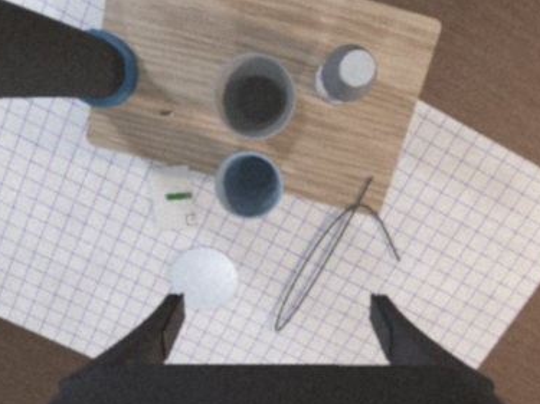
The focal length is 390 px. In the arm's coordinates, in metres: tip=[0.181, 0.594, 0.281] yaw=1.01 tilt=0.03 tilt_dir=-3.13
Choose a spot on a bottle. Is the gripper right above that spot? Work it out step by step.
Bottle: pixel (350, 74)
Going straight down, the gripper lands at: (281, 189)
Error right in the picture ≈ 0.061 m
Error up in the picture ≈ 0.113 m
Picture right, in the arm's axes = (cos(yaw), sin(yaw)) = (cos(1.01), sin(1.01)) = (0.532, 0.847)
Picture up, in the arm's axes = (-sin(yaw), cos(yaw)) = (-0.847, 0.532)
Move = error right · picture right + error up · picture up = 0.061 · (0.532, 0.847) + 0.113 · (-0.847, 0.532) = (-0.063, 0.112) m
Target = tip + move = (0.181, 0.594) + (-0.063, 0.112) = (0.118, 0.706) m
Length of the move = √((-0.063)² + 0.112²) = 0.129 m
Lined up (within 0.02 m)? 0.129 ≥ 0.02, so no
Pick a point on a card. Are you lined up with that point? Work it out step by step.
Card: pixel (172, 197)
Going straight down, the gripper lands at: (281, 189)
Error right in the picture ≈ -0.148 m
Error up in the picture ≈ -0.031 m
Picture right, in the arm's axes = (cos(yaw), sin(yaw)) = (cos(1.01), sin(1.01)) = (0.532, 0.847)
Picture up, in the arm's axes = (-sin(yaw), cos(yaw)) = (-0.847, 0.532)
Move = error right · picture right + error up · picture up = -0.148 · (0.532, 0.847) + (-0.031) · (-0.847, 0.532) = (-0.052, -0.142) m
Target = tip + move = (0.181, 0.594) + (-0.052, -0.142) = (0.129, 0.452) m
Length of the move = √((-0.052)² + (-0.142)²) = 0.151 m
Lined up (within 0.02 m)? 0.151 ≥ 0.02, so no
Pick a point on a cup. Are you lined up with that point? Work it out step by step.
Cup: pixel (248, 186)
Going straight down, the gripper lands at: (281, 189)
Error right in the picture ≈ -0.045 m
Error up in the picture ≈ -0.014 m
Picture right, in the arm's axes = (cos(yaw), sin(yaw)) = (cos(1.01), sin(1.01)) = (0.532, 0.847)
Picture up, in the arm's axes = (-sin(yaw), cos(yaw)) = (-0.847, 0.532)
Move = error right · picture right + error up · picture up = -0.045 · (0.532, 0.847) + (-0.014) · (-0.847, 0.532) = (-0.012, -0.046) m
Target = tip + move = (0.181, 0.594) + (-0.012, -0.046) = (0.169, 0.548) m
Length of the move = √((-0.012)² + (-0.046)²) = 0.048 m
Lined up (within 0.02 m)? 0.048 ≥ 0.02, so no
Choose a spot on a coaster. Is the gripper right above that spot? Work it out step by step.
Coaster: pixel (205, 278)
Going straight down, the gripper lands at: (281, 189)
Error right in the picture ≈ -0.108 m
Error up in the picture ≈ -0.147 m
Picture right, in the arm's axes = (cos(yaw), sin(yaw)) = (cos(1.01), sin(1.01)) = (0.532, 0.847)
Picture up, in the arm's axes = (-sin(yaw), cos(yaw)) = (-0.847, 0.532)
Move = error right · picture right + error up · picture up = -0.108 · (0.532, 0.847) + (-0.147) · (-0.847, 0.532) = (0.067, -0.170) m
Target = tip + move = (0.181, 0.594) + (0.067, -0.170) = (0.248, 0.424) m
Length of the move = √(0.067² + (-0.170)²) = 0.183 m
Lined up (within 0.02 m)? 0.183 ≥ 0.02, so no
